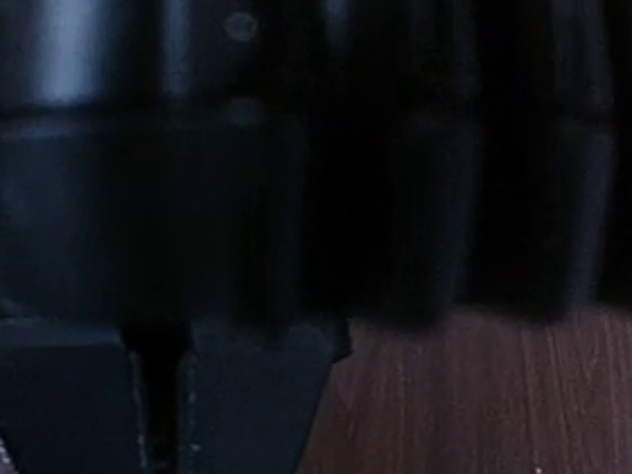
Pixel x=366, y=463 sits 45.2 cm from the camera.
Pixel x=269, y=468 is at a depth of 9.6 cm.
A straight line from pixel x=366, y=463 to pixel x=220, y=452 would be 37.8 cm long.
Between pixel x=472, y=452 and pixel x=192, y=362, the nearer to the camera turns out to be pixel x=192, y=362.
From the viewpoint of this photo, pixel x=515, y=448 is 48.8 cm away.
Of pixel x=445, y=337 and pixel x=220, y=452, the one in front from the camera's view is pixel x=220, y=452.
